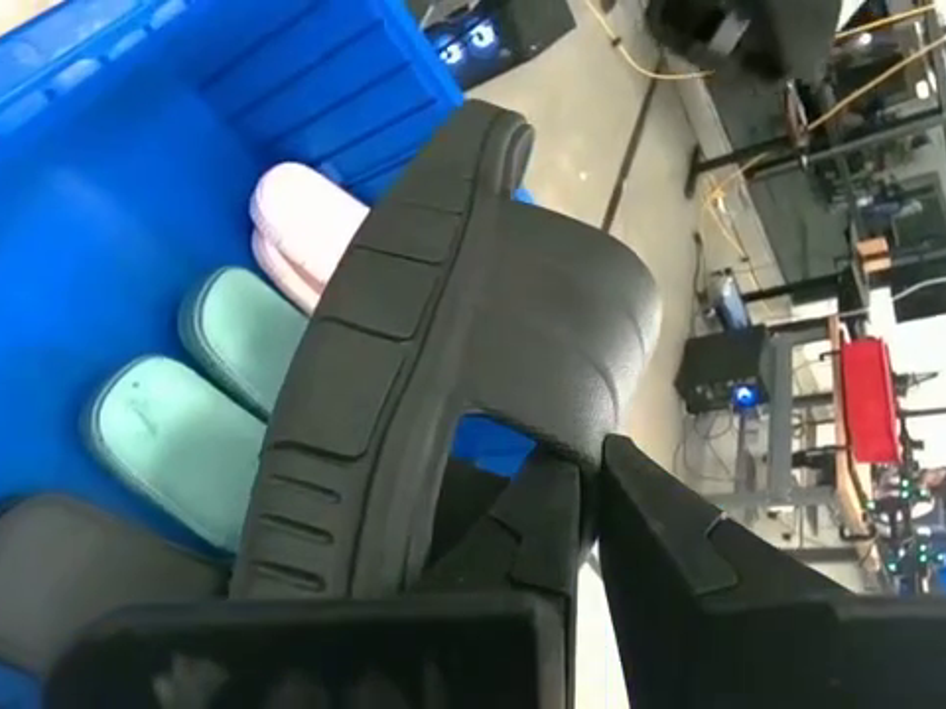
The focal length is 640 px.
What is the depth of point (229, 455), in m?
0.439
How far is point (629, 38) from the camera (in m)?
4.055
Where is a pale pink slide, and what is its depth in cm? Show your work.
Pixel: (308, 215)
Endpoints: (269, 274), (324, 178)
Span in the image = √((324 − 269)² + (274 − 178)²) = 111 px
Actual span ≈ 8.9 cm
Depth = focal length × actual span ÷ span in the image = 640 × 8.9 ÷ 111 = 51.3 cm
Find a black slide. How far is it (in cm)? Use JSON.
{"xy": [58, 564], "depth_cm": 34.1}
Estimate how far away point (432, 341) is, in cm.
10.9
